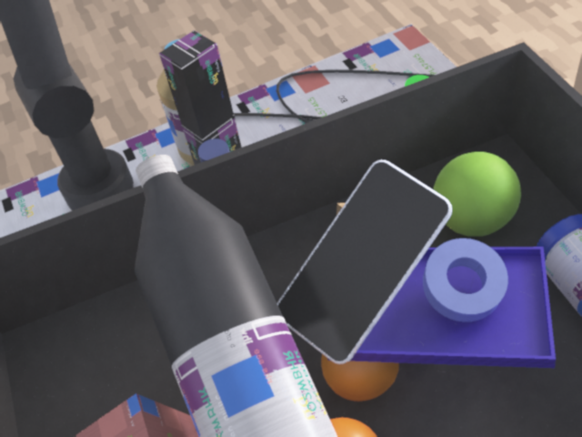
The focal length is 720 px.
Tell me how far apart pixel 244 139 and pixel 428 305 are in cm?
35.0

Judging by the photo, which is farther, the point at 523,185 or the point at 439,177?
the point at 523,185

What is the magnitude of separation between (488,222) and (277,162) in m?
0.209

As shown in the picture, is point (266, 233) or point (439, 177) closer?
point (439, 177)

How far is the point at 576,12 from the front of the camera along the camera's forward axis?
216.4cm

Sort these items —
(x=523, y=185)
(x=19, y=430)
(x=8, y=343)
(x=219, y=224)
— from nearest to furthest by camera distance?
(x=219, y=224)
(x=19, y=430)
(x=8, y=343)
(x=523, y=185)

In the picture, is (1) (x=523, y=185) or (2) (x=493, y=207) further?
(1) (x=523, y=185)

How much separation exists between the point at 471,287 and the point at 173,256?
0.260 m

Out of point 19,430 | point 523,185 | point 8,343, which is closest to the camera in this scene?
point 19,430

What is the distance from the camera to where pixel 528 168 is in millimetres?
773

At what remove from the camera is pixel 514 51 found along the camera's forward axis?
71.9 centimetres

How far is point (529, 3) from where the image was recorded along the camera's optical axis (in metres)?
2.218

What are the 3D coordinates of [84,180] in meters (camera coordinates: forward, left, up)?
(0.781, 0.225, 0.041)

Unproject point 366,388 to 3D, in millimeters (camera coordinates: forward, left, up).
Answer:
(589, -62, -139)

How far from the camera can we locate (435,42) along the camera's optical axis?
2152mm

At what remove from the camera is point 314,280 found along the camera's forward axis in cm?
57.9

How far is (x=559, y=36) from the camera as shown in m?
2.102

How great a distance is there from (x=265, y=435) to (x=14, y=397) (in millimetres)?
322

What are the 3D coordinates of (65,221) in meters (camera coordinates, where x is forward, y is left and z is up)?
(0.645, 0.202, -0.003)

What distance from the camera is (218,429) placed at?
18.56 inches

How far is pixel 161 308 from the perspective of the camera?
505 millimetres

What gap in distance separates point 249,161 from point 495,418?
0.316m

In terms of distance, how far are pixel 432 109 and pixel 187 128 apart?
25.0 centimetres
